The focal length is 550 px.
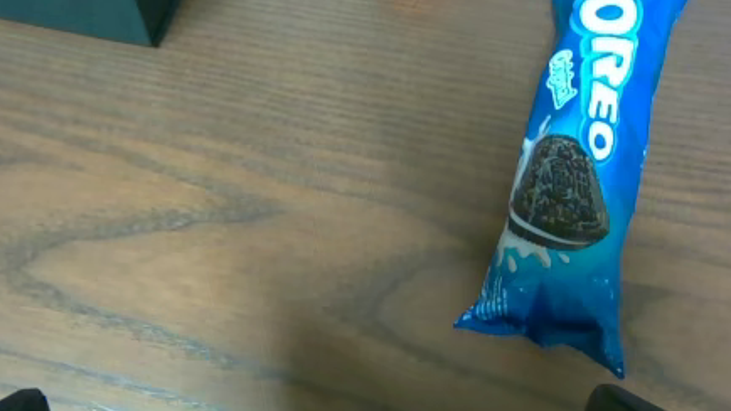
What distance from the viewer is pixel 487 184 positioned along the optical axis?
240 mm

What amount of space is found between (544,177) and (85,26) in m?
0.211

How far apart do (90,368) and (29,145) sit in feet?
0.339

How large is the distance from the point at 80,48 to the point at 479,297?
0.211 metres

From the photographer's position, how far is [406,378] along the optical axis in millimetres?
202

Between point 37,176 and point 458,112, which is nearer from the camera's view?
point 37,176

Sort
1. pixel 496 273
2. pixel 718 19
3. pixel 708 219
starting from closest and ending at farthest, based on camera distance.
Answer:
pixel 496 273 → pixel 708 219 → pixel 718 19

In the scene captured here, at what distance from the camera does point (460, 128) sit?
251 millimetres

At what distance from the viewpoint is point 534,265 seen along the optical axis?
0.185 metres

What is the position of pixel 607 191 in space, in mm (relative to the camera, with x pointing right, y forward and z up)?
(82, 196, 5)

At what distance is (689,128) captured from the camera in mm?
264

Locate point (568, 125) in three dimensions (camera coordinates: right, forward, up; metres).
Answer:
(0.073, 0.207, 0.029)

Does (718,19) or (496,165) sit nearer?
(496,165)

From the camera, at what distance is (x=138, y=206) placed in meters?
0.218

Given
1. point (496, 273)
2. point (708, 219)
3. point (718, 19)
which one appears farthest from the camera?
point (718, 19)

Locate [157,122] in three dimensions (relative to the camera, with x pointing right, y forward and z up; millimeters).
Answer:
(-92, 236, 37)

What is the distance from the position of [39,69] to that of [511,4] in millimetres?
230

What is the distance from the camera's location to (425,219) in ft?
0.755

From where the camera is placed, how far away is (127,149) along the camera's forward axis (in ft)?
0.751

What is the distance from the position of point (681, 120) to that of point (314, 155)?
0.168 metres

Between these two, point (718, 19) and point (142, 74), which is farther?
point (718, 19)

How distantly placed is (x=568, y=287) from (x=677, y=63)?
159 mm

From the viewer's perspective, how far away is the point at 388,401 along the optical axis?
0.648 ft
